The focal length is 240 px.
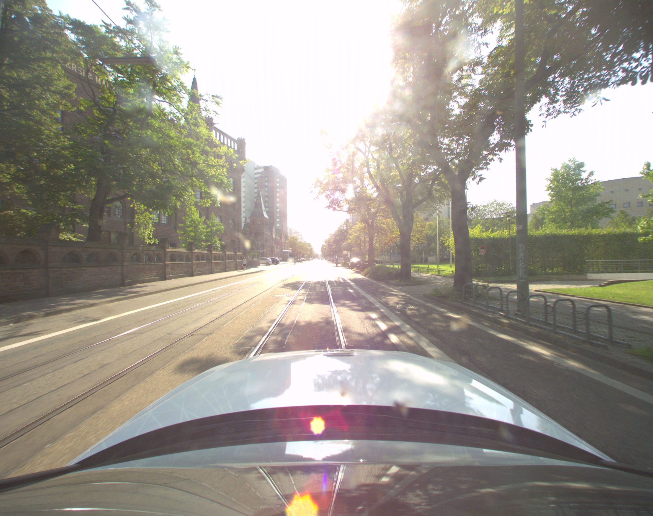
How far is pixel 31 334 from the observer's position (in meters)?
5.22

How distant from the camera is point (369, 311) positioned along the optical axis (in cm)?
693

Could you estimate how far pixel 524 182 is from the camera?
669cm

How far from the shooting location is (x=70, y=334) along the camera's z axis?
5.19 m

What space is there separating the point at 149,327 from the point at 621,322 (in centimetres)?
1062

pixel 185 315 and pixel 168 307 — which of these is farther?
pixel 168 307

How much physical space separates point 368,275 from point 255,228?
4787 centimetres

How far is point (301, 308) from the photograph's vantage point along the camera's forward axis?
763 cm

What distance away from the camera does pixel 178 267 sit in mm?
18310

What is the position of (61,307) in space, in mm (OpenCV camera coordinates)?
(-8892, 1637, 8045)

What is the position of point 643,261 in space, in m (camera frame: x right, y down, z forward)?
(22.68, 0.37, 17.75)

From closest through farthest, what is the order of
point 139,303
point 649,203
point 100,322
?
point 100,322
point 139,303
point 649,203

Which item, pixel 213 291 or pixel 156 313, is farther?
pixel 213 291

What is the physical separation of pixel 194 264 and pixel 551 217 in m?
35.8

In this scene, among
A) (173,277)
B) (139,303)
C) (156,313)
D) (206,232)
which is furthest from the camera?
(206,232)

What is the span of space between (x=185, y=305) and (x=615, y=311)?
12.7 m

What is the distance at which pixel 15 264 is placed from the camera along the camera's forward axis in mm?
8520

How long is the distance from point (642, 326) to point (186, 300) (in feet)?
41.9

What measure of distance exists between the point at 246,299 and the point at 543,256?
2020cm

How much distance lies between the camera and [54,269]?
9.70m

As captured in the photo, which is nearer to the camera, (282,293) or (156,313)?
(156,313)

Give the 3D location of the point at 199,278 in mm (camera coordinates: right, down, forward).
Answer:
(-10277, 1693, 19156)

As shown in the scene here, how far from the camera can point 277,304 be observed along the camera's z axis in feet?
26.8
